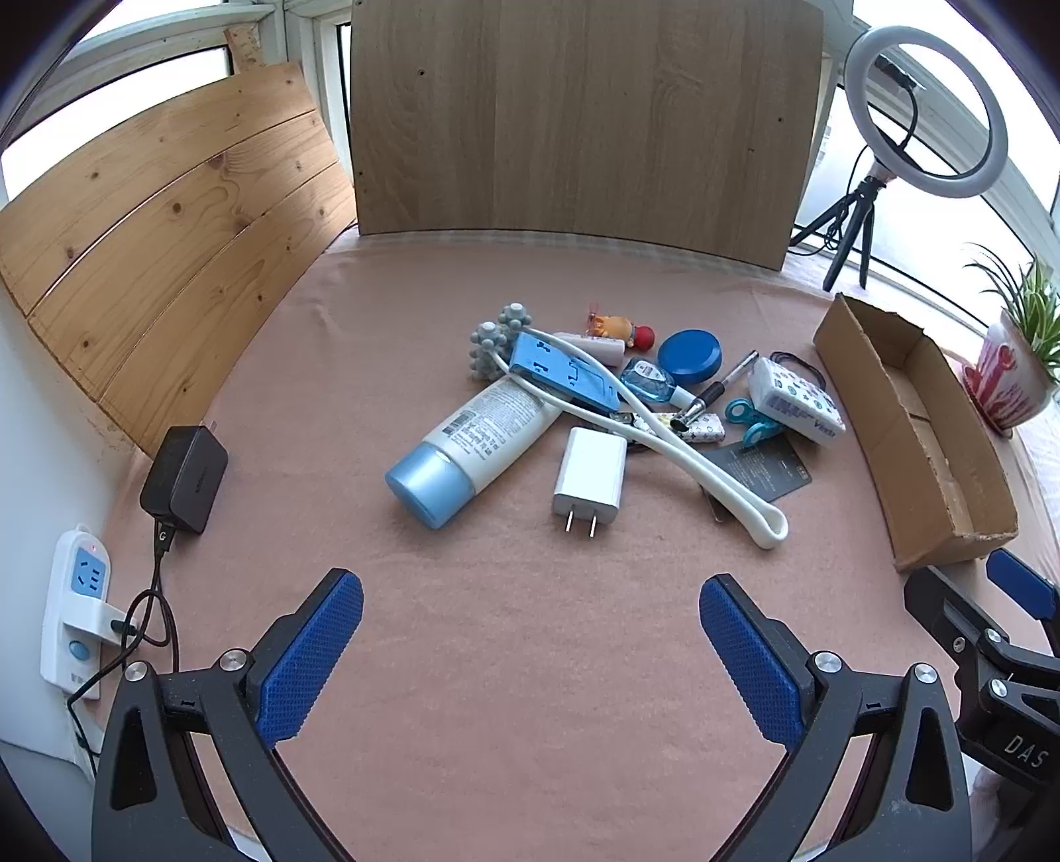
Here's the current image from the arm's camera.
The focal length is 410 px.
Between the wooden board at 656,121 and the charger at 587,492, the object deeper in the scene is the wooden board.
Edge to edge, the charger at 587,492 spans three centimetres.
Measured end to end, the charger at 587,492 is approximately five centimetres.
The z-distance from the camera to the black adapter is nineteen centimetres.
